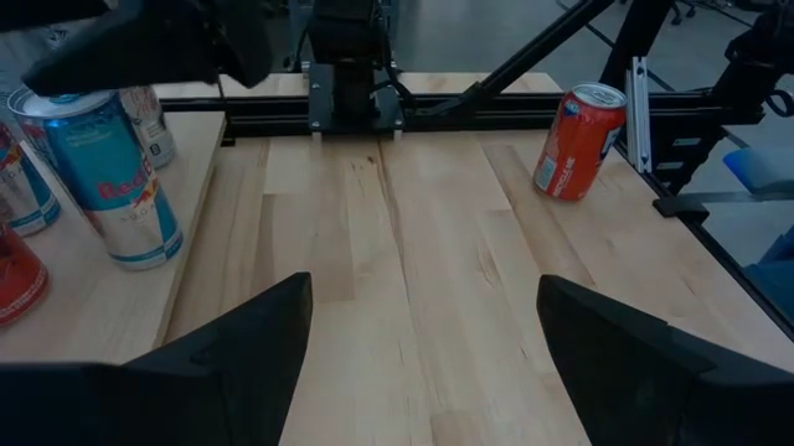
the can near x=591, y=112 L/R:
right
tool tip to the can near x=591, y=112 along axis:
31 cm
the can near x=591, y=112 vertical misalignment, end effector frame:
3 cm up
